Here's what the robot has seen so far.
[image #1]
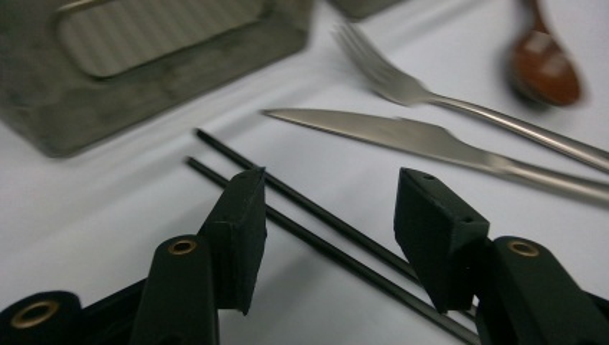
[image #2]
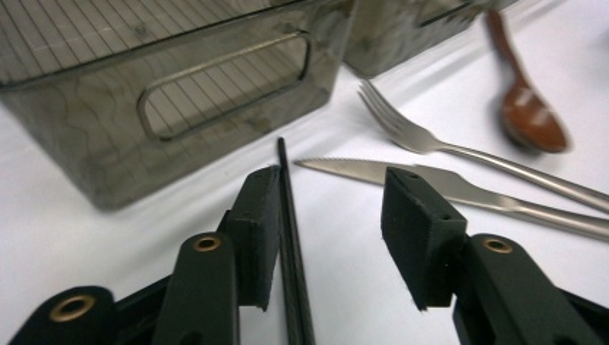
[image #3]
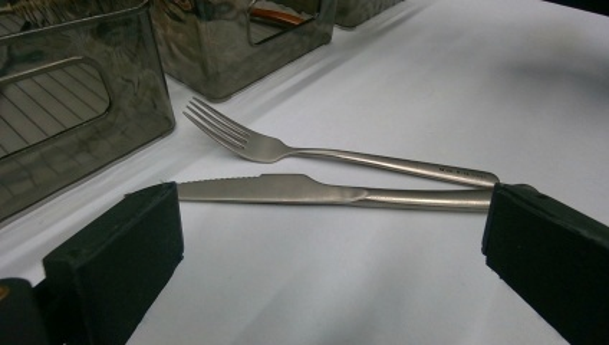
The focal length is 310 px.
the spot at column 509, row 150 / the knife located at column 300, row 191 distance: 15.4 cm.
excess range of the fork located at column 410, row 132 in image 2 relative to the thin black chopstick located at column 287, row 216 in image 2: 4.1 cm.
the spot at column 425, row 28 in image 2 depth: 22.6 cm.
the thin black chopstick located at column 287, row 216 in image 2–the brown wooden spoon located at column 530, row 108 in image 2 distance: 18.2 cm.
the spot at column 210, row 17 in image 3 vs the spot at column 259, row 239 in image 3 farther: The spot at column 210, row 17 in image 3.
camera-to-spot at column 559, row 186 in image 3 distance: 19.7 cm.
